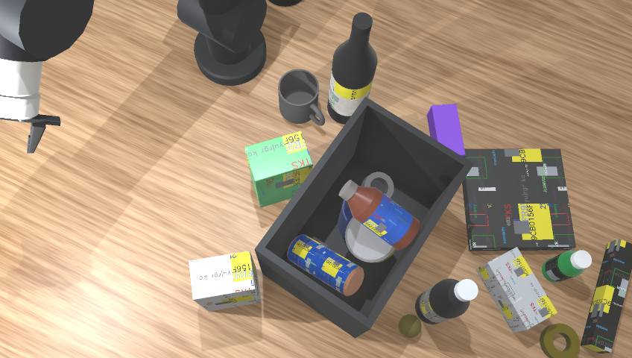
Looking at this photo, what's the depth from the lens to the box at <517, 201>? 109.0 cm.
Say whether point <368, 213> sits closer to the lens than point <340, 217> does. Yep.
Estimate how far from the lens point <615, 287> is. 102.9 cm.
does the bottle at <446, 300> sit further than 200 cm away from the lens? Nope.
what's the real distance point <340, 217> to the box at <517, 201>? 33.8 cm.
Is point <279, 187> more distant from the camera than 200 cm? Nope.
